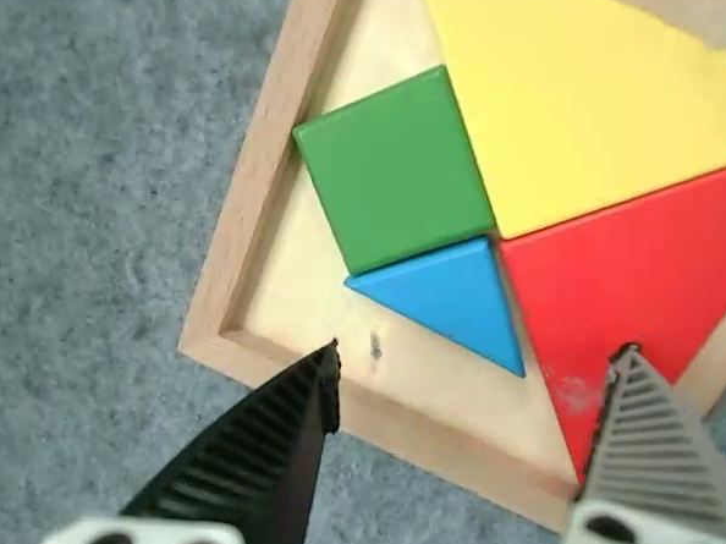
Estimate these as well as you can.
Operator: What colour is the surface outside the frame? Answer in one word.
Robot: Grey
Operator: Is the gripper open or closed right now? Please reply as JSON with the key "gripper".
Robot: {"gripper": "open"}
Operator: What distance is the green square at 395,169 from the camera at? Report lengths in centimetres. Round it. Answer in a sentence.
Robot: The depth is 12 cm.
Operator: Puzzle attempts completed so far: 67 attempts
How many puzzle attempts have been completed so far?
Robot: 67 attempts
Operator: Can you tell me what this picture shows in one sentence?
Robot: A gripper with two ribbed fingers is held over a wooden tray containing green, blue, yellow and red geometric pieces, on a speckled grey surface.
